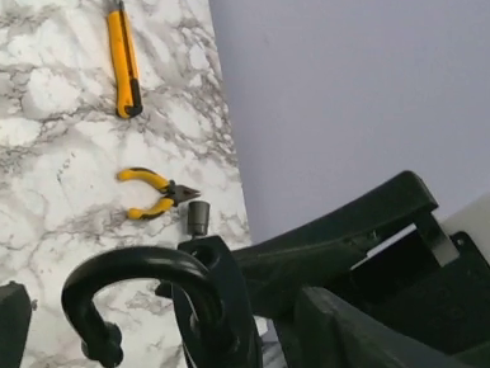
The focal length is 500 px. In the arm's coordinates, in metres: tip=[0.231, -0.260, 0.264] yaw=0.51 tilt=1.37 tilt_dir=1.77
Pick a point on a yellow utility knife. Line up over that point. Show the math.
Yellow utility knife: pixel (127, 108)
Going straight down, the gripper lands at: (162, 298)
Gap right in the image ~ 0.245 m, after correcting for the viewing angle (in raw pixels, the point is left of the landing spot)
Gap up in the image ~ 0.281 m
Image right, in the arm's axes = (cos(yaw), sin(yaw)) = (cos(0.51), sin(0.51)) = (0.873, 0.488)
Image up, in the arm's axes = (-sin(yaw), cos(yaw)) = (-0.488, 0.873)
Move = gap right * image right + gap up * image up = 0.245 * (0.873, 0.488) + 0.281 * (-0.488, 0.873) = (0.077, 0.365) m
Goal = tip + move = (0.231, -0.260) + (0.077, 0.365) = (0.308, 0.105) m
Distance to move = sqrt(0.077**2 + 0.365**2) = 0.373 m
Lined up to begin with (within 0.02 m)? 0.373 >= 0.02, so no
